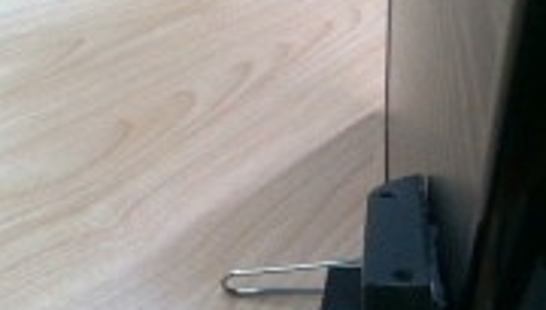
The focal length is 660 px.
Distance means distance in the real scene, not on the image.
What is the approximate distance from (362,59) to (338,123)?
0.072 metres

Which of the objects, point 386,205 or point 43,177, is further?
point 43,177

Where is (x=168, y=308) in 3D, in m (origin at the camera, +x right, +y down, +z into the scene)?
(-0.042, 0.063, 0.276)

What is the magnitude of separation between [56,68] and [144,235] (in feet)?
0.376

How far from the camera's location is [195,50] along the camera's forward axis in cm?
40.3

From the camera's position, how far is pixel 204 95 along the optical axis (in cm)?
37.5

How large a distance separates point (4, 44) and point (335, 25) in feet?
0.662

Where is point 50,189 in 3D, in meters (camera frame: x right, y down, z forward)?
(-0.095, 0.016, 0.308)

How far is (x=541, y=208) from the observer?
59 mm

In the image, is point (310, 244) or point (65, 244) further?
point (310, 244)

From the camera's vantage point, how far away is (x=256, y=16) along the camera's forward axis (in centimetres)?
44.4

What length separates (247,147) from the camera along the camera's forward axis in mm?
354

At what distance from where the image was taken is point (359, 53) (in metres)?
0.444

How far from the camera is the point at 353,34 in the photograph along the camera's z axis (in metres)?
0.458

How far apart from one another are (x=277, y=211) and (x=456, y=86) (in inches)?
9.89

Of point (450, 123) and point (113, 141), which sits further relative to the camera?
point (113, 141)

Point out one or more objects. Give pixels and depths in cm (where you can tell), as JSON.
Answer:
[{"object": "bent wire clip", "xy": [277, 275]}, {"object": "table", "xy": [31, 165], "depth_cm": 31.5}]

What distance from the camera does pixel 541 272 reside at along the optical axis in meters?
0.063
